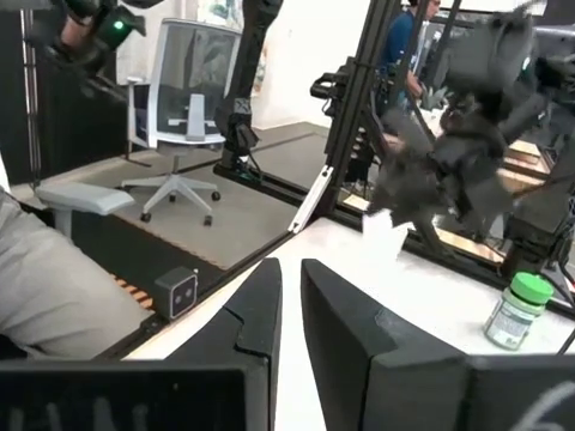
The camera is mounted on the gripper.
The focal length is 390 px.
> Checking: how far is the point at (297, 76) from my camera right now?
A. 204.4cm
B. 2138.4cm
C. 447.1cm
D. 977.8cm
C. 447.1cm
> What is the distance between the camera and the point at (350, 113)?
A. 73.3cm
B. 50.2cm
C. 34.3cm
A. 73.3cm
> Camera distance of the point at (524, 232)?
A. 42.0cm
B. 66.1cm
B. 66.1cm
